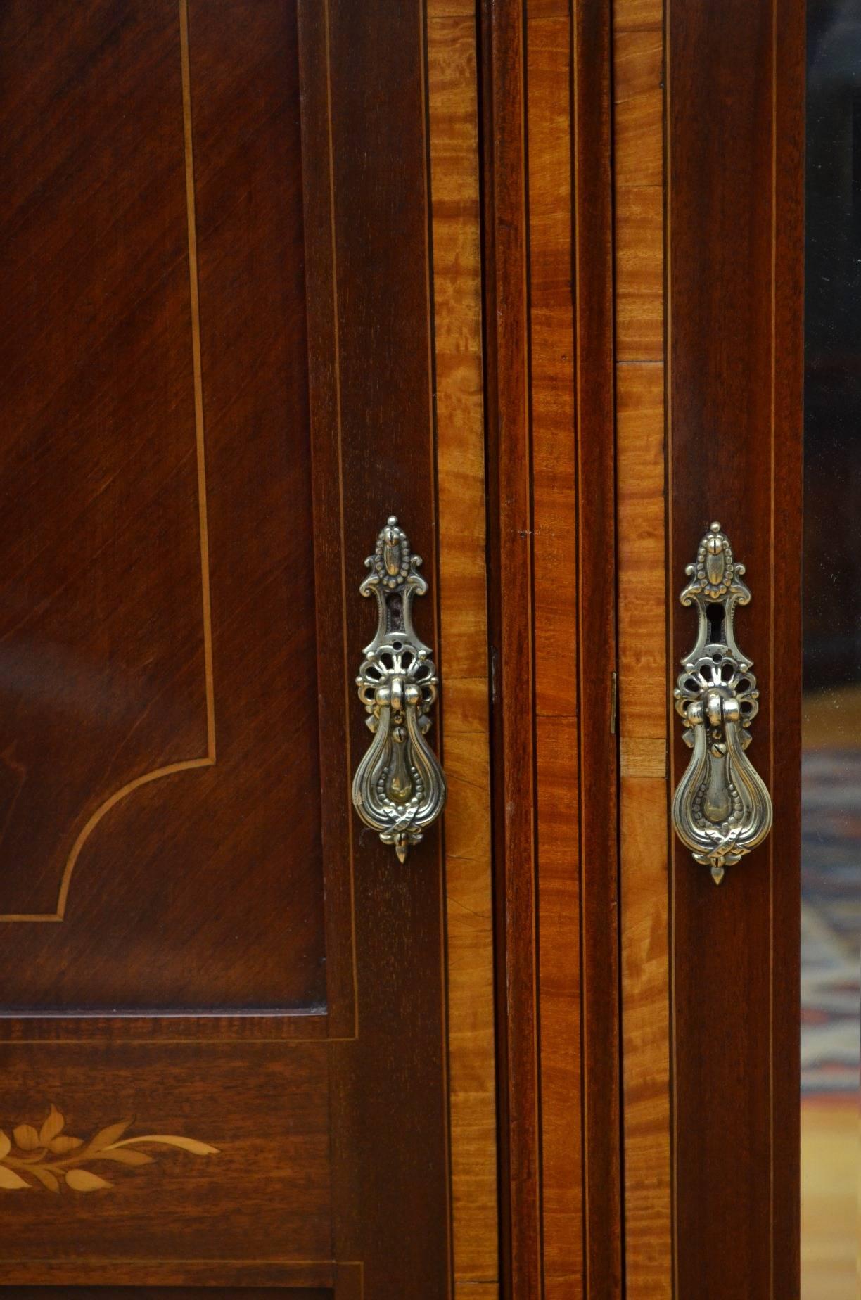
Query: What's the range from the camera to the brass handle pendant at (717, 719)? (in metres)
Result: 0.661 m
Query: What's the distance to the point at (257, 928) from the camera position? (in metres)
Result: 0.702 m
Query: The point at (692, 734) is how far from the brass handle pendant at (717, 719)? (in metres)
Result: 0.011 m
